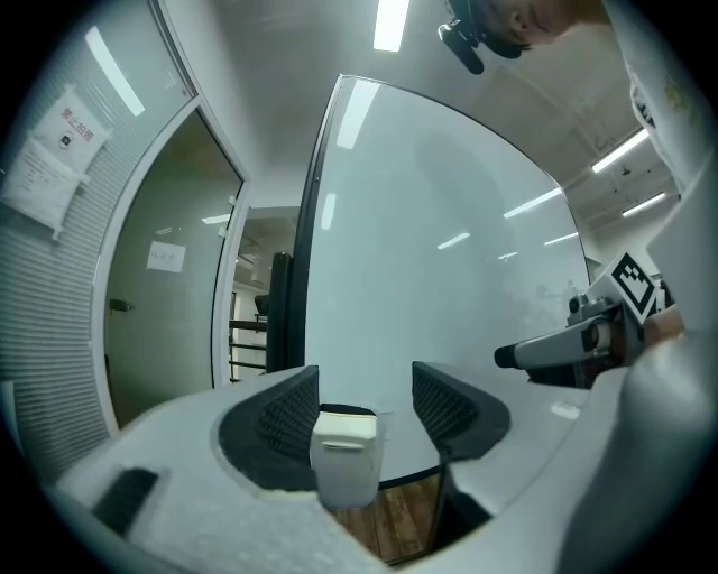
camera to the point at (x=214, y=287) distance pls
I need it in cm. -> ~115.7cm
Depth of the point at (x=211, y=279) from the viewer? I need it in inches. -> ~44.1in
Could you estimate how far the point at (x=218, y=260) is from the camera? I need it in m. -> ~1.180m
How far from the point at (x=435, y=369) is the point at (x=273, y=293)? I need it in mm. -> ~161mm
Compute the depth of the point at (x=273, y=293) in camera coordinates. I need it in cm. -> ~16.5cm
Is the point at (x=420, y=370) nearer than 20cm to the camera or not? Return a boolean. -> true
